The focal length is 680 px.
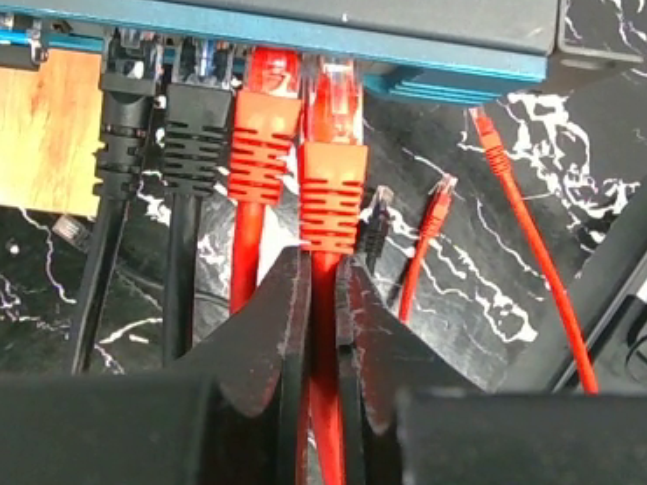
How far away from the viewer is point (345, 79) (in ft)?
0.45

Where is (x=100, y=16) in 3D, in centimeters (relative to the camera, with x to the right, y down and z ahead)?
(-4.0, -4.1, 12.0)

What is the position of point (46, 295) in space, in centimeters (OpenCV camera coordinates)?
(-16.2, 3.0, 40.5)

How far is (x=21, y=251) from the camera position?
1.321ft

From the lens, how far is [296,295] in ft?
0.38

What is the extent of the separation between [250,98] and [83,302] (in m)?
0.05

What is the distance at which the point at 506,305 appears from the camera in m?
0.46

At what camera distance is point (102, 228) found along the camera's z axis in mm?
140

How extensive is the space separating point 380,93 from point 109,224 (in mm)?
73

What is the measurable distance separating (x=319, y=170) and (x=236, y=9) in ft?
0.11

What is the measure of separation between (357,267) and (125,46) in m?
0.06

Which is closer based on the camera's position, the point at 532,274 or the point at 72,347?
the point at 72,347

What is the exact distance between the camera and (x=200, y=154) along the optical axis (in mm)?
137

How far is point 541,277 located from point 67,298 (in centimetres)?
30.4

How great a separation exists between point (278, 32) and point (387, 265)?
325 millimetres

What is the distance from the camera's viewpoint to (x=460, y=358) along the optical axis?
0.09m

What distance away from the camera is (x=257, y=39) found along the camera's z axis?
0.413 ft

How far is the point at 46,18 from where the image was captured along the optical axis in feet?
0.42

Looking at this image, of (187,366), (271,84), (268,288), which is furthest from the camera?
(271,84)

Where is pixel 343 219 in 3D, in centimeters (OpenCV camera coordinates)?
(0.4, -0.5, 13.5)

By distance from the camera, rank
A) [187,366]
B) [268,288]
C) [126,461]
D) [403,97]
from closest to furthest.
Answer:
1. [126,461]
2. [187,366]
3. [268,288]
4. [403,97]

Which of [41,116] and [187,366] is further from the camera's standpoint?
[41,116]

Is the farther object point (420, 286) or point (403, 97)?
point (420, 286)
